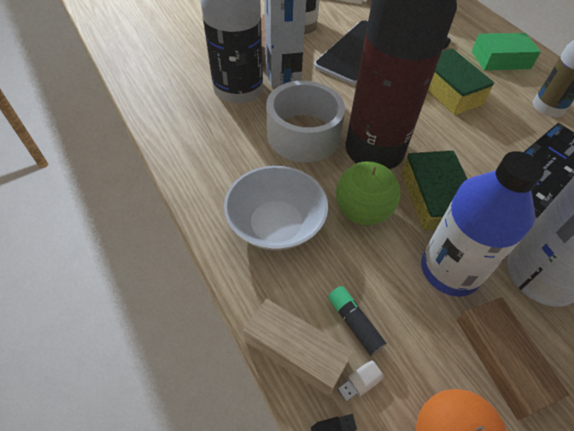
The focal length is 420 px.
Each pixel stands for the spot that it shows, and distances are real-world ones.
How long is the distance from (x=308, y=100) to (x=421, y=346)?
32.2cm

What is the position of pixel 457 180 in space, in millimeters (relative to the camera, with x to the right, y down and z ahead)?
(188, -39, 445)

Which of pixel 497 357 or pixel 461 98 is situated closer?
pixel 497 357

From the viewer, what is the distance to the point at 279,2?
0.485 meters

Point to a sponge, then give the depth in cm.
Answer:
(459, 83), 53.7 cm

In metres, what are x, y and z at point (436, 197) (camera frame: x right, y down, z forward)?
(0.159, -0.020, 0.430)

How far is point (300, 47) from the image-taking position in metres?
0.537

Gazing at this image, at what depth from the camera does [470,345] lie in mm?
370

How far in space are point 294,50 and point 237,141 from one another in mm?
143

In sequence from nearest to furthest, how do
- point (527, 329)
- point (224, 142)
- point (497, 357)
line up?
point (497, 357)
point (527, 329)
point (224, 142)

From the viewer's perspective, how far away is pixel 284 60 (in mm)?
548

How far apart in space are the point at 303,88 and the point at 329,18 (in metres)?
0.252

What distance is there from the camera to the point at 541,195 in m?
0.463

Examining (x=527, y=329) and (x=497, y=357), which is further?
(x=527, y=329)

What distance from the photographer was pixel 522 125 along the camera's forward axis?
0.549 m

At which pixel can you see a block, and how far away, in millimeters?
(505,51), 599 millimeters

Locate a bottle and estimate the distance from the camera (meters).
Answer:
(573, 68), 0.504 meters

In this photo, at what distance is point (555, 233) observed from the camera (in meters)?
0.337

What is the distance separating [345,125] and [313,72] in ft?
0.383

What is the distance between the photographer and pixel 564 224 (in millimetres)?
327
